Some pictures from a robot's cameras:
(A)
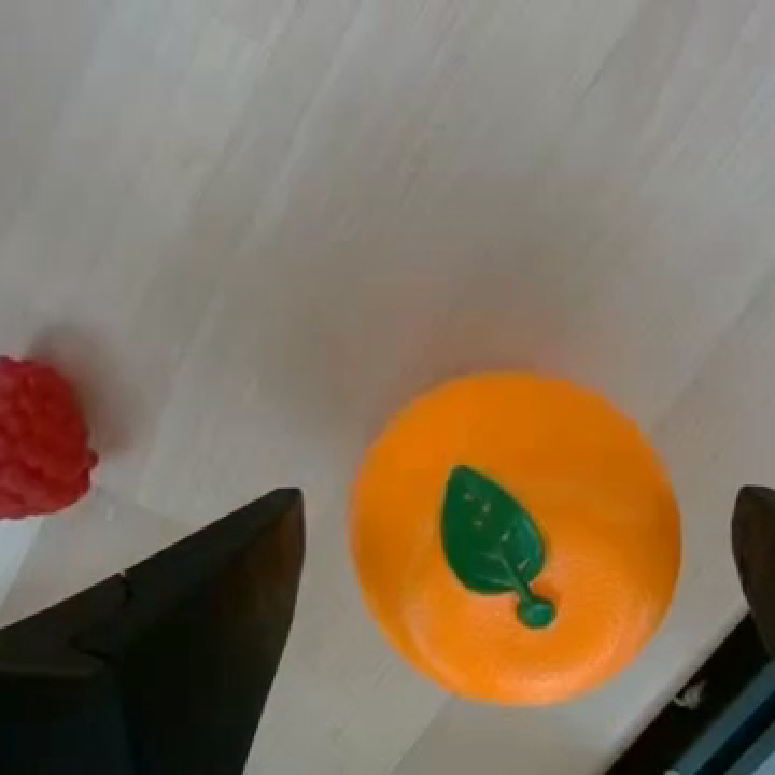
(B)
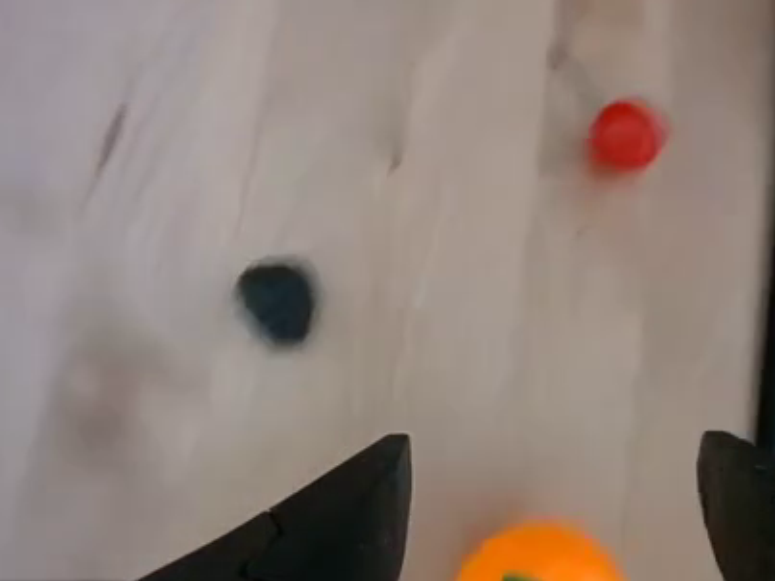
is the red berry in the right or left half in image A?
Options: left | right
left
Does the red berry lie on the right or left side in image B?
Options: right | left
right
